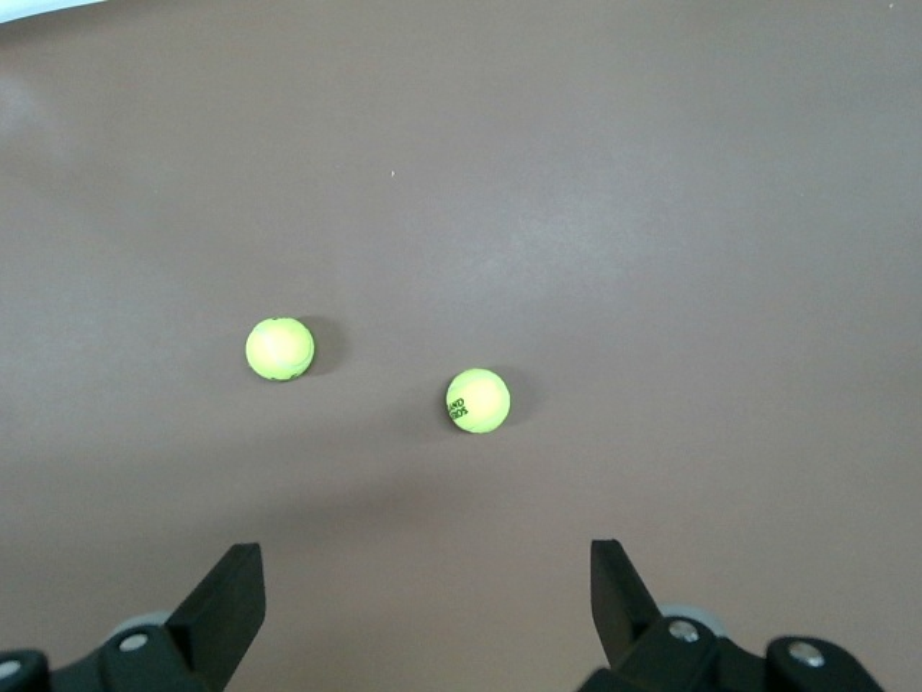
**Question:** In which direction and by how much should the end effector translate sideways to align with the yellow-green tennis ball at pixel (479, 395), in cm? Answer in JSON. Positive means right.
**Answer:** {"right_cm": 2.9}

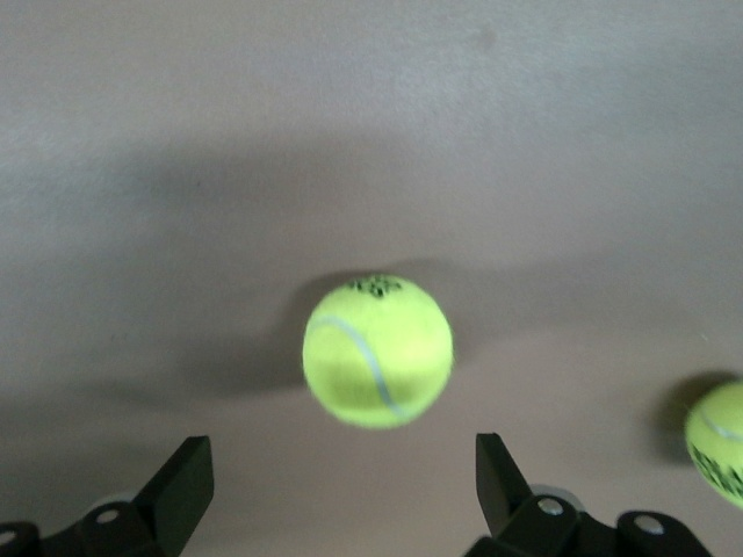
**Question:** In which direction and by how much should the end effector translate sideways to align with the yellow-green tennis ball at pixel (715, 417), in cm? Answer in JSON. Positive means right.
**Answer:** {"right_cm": 19.1}

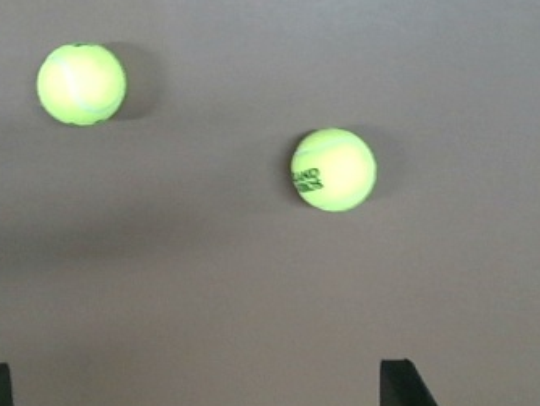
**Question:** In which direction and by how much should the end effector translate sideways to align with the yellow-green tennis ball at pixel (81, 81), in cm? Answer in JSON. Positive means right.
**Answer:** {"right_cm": -10.5}

